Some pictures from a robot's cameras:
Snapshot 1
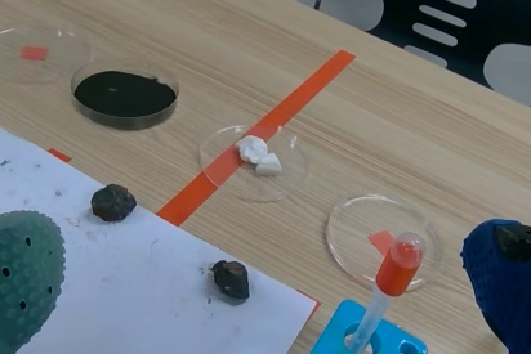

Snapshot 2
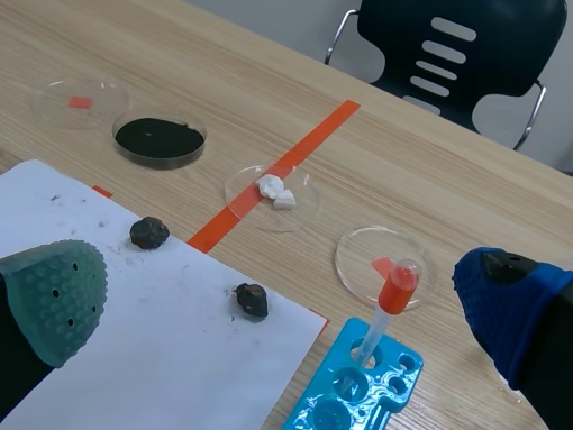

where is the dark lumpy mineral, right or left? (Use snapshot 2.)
left
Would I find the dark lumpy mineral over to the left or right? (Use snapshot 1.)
left
